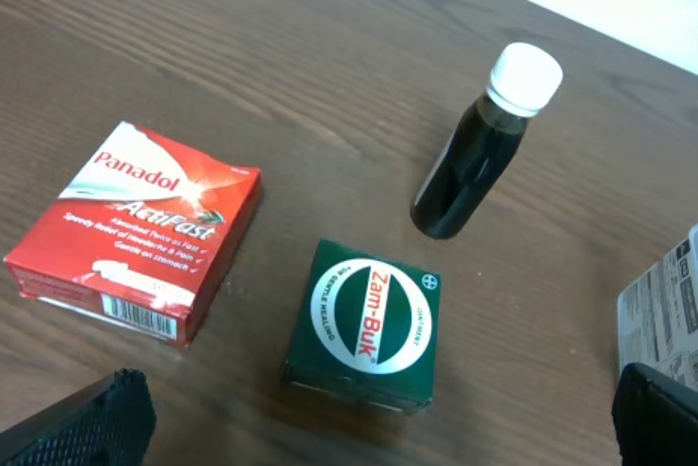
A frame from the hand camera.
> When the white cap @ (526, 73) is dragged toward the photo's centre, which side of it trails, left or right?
right
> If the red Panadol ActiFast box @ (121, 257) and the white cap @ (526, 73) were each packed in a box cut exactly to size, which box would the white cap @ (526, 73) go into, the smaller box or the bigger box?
the smaller box
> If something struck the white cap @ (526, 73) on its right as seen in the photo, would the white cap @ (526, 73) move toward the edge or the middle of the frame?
the middle
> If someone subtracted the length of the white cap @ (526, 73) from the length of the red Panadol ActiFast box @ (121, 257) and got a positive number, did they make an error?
no
